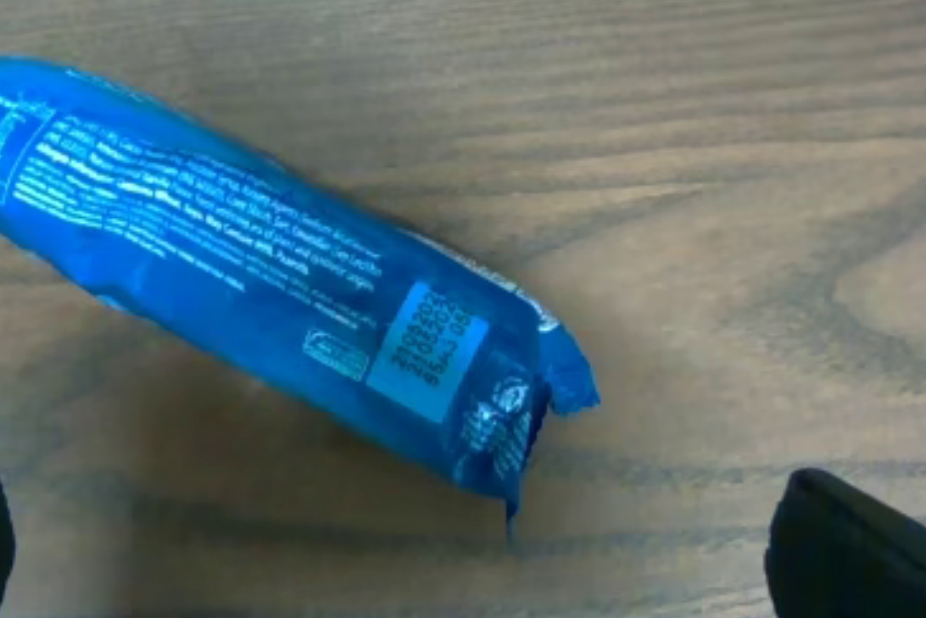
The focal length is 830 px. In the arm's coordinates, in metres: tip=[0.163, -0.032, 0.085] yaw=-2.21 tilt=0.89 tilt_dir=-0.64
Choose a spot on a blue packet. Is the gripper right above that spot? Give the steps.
Blue packet: pixel (169, 219)
Spot straight below the gripper: (375, 558)
Error right in the picture: about -0.045 m
Error up in the picture: about 0.065 m
Picture right, in the arm's axes = (cos(yaw), sin(yaw)) = (cos(-2.21), sin(-2.21)) = (-0.597, -0.803)
Picture up, in the arm's axes = (-sin(yaw), cos(yaw)) = (0.803, -0.597)
Move = error right * picture right + error up * picture up = -0.045 * (-0.597, -0.803) + 0.065 * (0.803, -0.597) = (0.079, -0.003) m
Target = tip + move = (0.163, -0.032) + (0.079, -0.003) = (0.242, -0.035) m
Distance to move = sqrt(0.079^2 + (-0.003)^2) = 0.079 m
Lined up (within 0.02 m)? 0.079 >= 0.02, so no
